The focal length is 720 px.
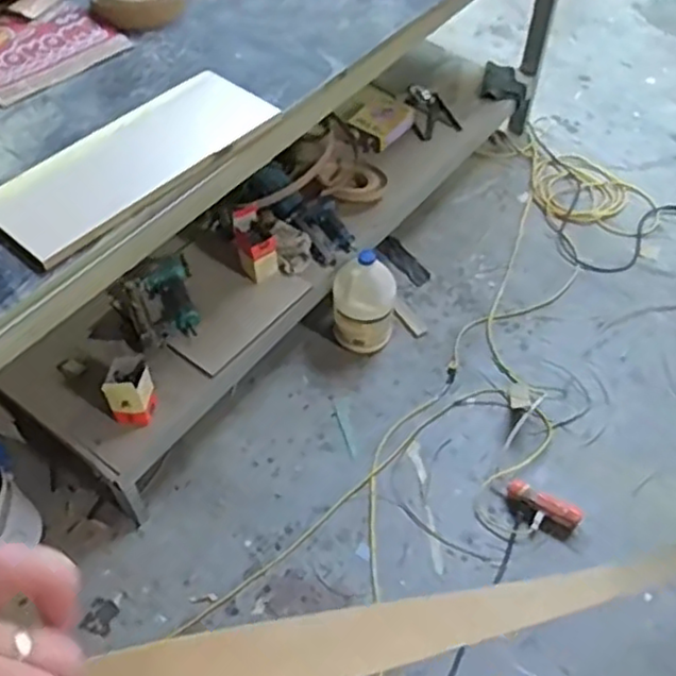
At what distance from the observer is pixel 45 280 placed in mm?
1032

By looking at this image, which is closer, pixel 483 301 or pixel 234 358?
pixel 234 358

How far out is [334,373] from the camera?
1.812m

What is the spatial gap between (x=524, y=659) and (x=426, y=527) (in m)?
0.320

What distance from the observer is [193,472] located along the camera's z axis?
1632 mm

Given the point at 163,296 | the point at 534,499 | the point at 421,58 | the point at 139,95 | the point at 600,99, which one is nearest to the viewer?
the point at 139,95

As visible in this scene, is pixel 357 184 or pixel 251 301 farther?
pixel 357 184

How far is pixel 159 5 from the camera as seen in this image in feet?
4.810

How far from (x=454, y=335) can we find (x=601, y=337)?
37.8 cm

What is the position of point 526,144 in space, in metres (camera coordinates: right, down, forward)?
(0.606, -0.623, 2.318)

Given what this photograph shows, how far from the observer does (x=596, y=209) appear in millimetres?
2134

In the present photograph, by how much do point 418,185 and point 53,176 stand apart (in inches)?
40.07

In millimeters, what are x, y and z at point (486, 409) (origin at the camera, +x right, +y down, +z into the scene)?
(359, 174, 1748)

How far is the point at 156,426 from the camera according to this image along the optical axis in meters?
1.479

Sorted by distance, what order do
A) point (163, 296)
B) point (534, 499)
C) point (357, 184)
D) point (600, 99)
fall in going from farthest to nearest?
point (600, 99) → point (357, 184) → point (163, 296) → point (534, 499)

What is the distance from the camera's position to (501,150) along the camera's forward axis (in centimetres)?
231.1

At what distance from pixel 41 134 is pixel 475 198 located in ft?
4.347

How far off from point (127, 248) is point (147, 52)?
50.1 cm

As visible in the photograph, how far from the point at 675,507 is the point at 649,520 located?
0.071 metres

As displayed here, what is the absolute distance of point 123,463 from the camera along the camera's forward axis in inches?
56.11

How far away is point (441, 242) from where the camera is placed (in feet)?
6.815

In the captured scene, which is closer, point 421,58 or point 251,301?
point 251,301

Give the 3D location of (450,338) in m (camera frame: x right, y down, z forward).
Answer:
(0.289, 0.001, 1.862)
